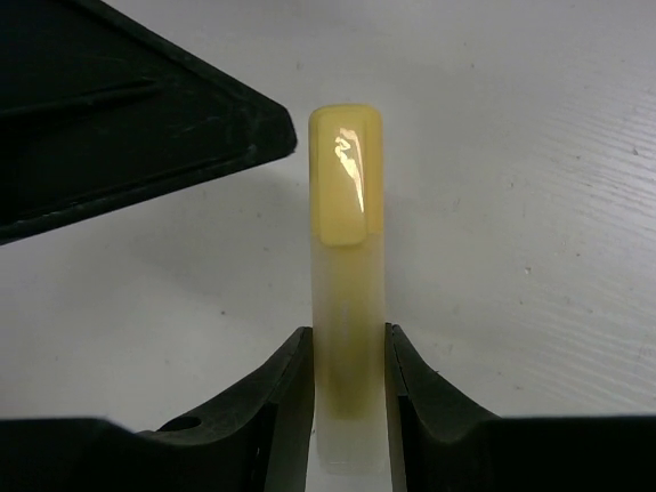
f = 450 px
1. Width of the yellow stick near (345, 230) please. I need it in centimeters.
2.2cm
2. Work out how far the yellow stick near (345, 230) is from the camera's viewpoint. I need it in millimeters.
135mm
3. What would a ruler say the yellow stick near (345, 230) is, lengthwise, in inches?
4.7in
